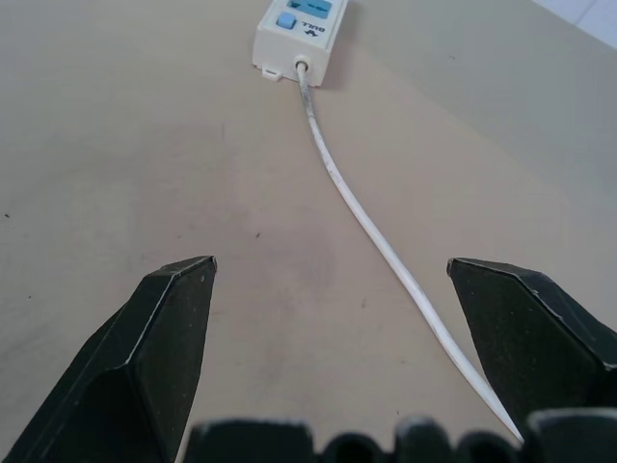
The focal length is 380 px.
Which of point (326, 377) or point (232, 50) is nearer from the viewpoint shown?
point (326, 377)

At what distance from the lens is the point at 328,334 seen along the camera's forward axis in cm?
18.9

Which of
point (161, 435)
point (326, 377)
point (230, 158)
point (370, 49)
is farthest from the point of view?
point (370, 49)

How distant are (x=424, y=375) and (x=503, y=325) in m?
0.122

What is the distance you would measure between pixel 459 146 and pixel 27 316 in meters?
0.310

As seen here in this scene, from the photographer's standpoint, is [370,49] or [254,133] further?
[370,49]

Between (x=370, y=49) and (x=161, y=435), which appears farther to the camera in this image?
(x=370, y=49)

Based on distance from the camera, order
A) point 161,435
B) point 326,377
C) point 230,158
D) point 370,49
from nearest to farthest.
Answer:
point 161,435
point 326,377
point 230,158
point 370,49

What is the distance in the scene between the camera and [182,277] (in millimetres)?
80

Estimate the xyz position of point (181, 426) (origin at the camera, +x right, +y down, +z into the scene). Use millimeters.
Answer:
(-24, 39, 75)

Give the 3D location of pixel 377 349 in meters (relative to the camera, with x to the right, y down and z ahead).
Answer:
(0.037, 0.060, 0.191)

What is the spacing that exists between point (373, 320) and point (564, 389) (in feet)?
0.452

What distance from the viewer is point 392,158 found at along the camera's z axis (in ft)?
0.922

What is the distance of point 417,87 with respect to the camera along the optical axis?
34.7 centimetres

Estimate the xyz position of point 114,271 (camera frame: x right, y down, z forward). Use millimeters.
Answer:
(-90, 19, 180)

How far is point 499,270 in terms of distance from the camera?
0.081 meters

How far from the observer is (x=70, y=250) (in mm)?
181

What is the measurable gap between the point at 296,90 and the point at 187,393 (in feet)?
0.869

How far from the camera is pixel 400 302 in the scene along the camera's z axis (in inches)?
8.30

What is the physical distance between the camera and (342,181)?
0.811 feet

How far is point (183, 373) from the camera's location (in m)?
0.077

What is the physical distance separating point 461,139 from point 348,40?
0.467 feet

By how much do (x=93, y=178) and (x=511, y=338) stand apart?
21.2cm
